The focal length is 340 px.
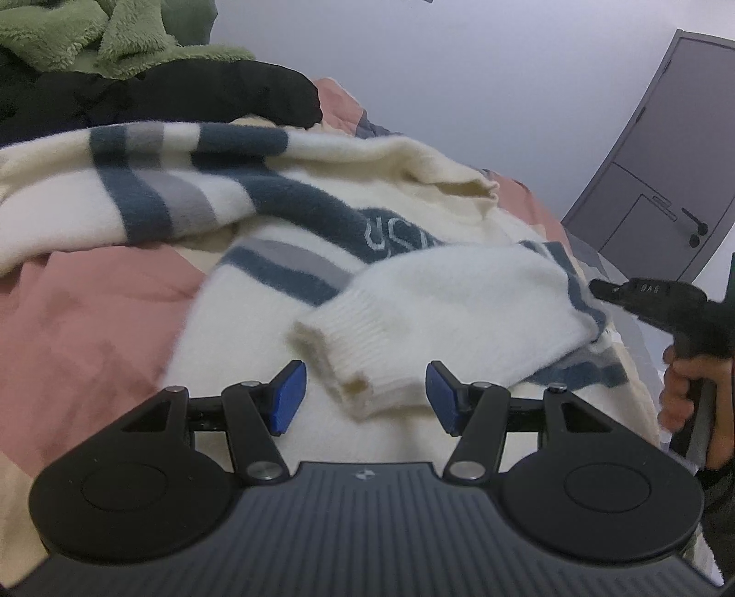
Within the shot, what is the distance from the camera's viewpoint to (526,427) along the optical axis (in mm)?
94

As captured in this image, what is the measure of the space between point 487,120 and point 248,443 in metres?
1.781

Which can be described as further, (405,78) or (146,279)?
(405,78)

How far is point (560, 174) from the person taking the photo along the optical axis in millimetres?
1608

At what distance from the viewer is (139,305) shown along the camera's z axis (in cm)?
17.2

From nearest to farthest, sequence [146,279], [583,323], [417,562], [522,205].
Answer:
[417,562] < [146,279] < [583,323] < [522,205]

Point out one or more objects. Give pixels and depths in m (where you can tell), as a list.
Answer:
- ribbed cuff (353, 353): 0.191 m
- grey door (665, 160)
- green fleece (92, 36)
- black garment (183, 96): 0.354 m
- cream sweater (285, 193): 0.271 m

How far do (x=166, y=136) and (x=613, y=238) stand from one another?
175.9cm

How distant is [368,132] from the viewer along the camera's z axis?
61.8cm

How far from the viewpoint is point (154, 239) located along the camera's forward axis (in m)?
0.206

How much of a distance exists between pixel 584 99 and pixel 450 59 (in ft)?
2.447

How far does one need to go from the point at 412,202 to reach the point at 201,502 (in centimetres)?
41.4

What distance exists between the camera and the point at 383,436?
0.169 meters

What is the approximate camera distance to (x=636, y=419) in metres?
0.269

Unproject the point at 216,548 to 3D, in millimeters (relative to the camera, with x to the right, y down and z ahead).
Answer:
(-24, 40, 39)

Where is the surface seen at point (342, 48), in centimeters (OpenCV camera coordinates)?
(-12.7, -114.0, 129.1)

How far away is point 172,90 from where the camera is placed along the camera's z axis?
341 mm
